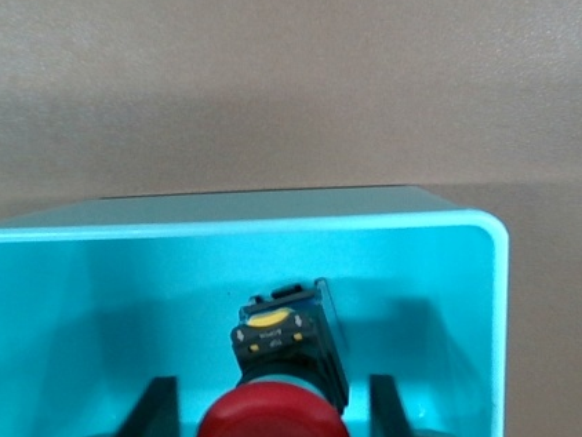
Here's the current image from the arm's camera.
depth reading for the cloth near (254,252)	no cloth in this image
estimated depth of the cyan box near (208,230)	13 cm
